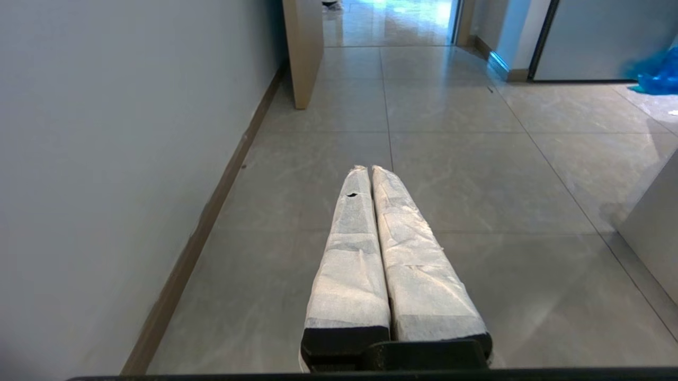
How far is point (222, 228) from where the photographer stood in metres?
1.103

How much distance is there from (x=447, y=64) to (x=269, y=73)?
3.683ft

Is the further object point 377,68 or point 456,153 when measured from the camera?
point 377,68

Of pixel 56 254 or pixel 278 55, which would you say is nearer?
pixel 56 254

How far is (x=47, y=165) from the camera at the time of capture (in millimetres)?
522

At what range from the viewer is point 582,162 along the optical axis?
4.353 ft

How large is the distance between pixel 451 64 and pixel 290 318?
1932 millimetres

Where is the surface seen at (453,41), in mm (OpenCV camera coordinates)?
(824, -1110, 2476)

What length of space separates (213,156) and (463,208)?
2.778 ft

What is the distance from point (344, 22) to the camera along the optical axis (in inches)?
119.43

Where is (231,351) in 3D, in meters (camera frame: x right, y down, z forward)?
(-0.249, 0.362, 0.797)

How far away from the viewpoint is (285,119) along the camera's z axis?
5.453ft

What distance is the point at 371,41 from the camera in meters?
2.601

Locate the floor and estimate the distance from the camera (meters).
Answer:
(466, 174), 1.289 meters

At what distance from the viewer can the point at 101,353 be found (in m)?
0.634

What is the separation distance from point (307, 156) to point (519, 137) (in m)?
0.915

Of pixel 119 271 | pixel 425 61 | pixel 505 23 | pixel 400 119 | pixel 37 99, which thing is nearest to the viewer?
pixel 37 99

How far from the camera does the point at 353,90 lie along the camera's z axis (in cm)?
190.6
